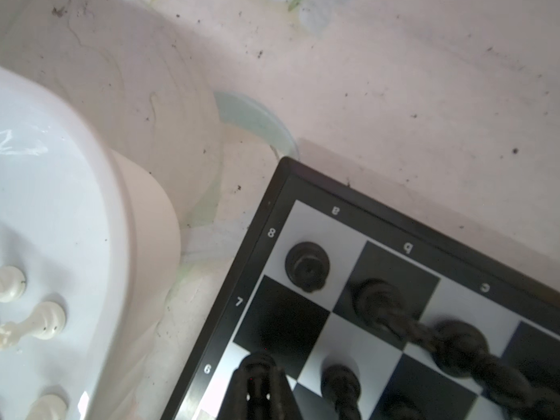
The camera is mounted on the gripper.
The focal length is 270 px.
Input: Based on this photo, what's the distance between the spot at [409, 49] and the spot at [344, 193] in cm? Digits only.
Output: 7.3
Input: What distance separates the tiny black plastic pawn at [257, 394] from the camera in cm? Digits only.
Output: 8.2
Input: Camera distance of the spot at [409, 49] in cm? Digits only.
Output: 13.5
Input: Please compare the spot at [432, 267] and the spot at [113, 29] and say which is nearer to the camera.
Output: spot at [432, 267]
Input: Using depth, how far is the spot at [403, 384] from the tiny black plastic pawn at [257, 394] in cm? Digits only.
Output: 6.4
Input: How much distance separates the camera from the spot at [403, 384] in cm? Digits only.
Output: 11.0
